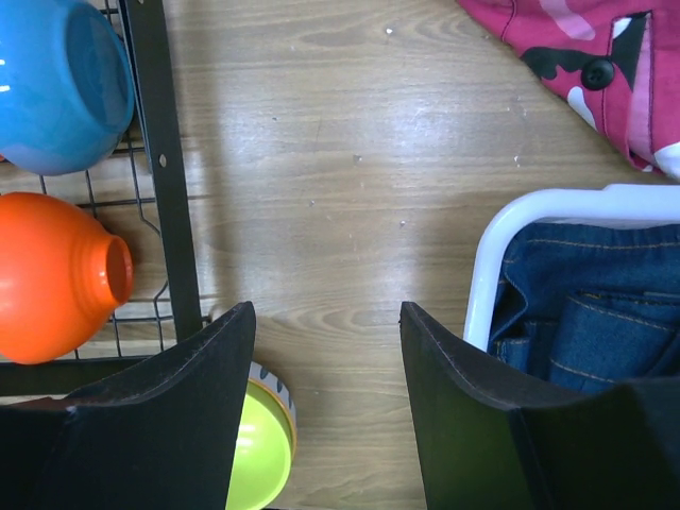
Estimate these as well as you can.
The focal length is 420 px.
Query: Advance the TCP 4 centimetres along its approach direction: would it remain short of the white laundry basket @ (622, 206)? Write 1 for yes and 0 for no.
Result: 1
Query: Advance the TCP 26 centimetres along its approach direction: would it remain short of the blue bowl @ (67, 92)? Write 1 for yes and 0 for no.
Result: 0
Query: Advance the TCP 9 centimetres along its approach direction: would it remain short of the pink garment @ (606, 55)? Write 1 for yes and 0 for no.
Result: 1
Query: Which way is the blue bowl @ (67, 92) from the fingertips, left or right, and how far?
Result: 13.9 centimetres left to line up with the blue bowl @ (67, 92).
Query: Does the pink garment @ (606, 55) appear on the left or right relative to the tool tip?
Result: Right, I think.
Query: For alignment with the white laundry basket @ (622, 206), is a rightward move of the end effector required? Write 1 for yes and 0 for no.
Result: 1
